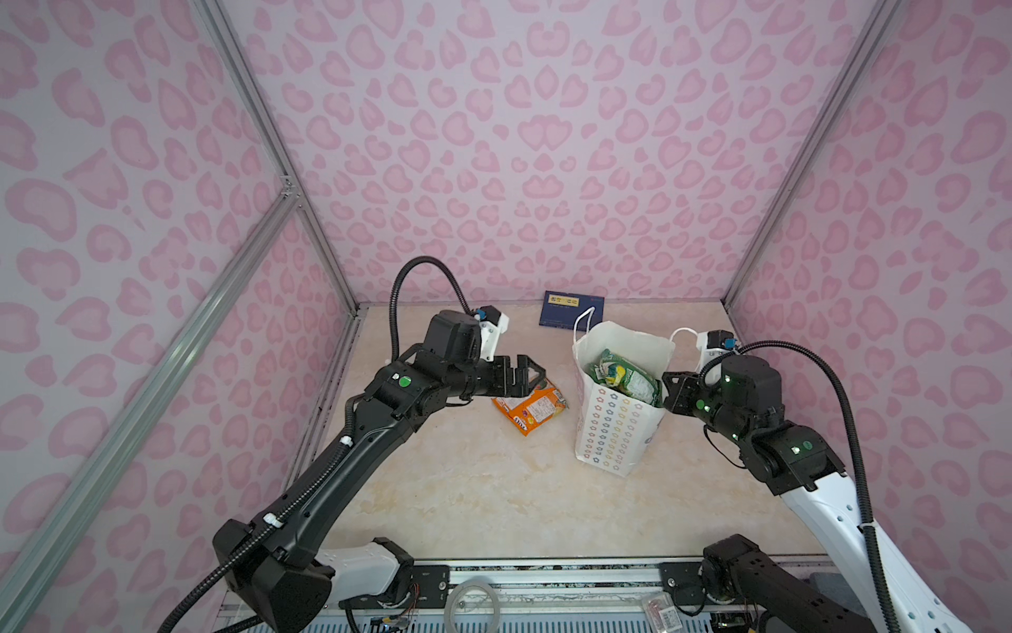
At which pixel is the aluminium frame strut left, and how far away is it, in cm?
(286, 205), 88.2 cm
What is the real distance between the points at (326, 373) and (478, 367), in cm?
70.8
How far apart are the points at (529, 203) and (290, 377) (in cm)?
73.4
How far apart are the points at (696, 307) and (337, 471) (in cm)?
112.4
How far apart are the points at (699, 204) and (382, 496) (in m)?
1.046
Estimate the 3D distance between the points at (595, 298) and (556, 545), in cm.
70.5
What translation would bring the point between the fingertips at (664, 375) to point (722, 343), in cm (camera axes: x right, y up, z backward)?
5.0, 6.0, 11.3
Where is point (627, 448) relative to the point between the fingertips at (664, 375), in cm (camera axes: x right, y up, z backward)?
-4.9, -15.6, -7.1
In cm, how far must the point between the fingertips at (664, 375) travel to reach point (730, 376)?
20.6
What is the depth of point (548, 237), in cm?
109.0
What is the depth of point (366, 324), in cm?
118.7
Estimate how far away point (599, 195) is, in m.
1.000
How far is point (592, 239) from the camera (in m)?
1.097
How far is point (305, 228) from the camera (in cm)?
100.9
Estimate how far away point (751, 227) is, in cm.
107.4
